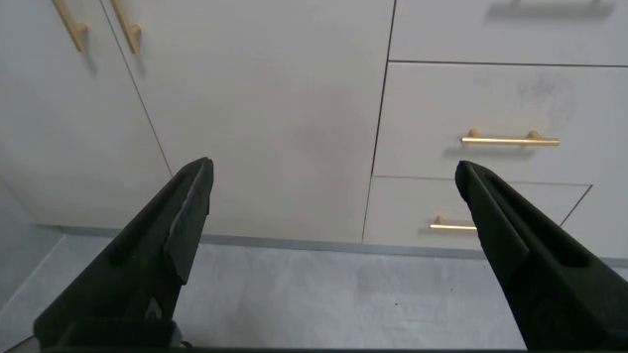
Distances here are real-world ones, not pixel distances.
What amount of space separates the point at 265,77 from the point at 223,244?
50.2 centimetres

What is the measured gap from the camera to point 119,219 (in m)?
0.749

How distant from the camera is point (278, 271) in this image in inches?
30.67

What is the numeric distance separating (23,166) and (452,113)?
32.24 inches

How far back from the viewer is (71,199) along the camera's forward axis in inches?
28.09

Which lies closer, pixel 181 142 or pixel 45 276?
pixel 181 142

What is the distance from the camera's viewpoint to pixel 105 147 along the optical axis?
60.0 cm

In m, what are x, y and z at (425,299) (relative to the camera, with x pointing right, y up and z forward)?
(0.250, -0.277, 0.723)

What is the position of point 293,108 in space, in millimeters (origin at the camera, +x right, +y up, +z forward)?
(-32, 107, 512)

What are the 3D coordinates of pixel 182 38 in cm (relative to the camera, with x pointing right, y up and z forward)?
(-18.2, 19.2, 44.9)

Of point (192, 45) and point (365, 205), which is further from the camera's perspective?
point (365, 205)

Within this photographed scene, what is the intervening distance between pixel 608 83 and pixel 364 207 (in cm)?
42.3

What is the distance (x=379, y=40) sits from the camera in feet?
1.421

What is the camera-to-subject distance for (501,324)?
68.5 centimetres

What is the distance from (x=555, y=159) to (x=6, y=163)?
1.036 meters

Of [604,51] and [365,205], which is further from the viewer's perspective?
[365,205]

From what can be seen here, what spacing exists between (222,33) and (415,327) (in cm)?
66.5

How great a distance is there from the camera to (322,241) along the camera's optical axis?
73.7cm

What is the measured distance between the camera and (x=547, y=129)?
517mm

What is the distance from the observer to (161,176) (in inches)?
25.27

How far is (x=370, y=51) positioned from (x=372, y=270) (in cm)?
51.7
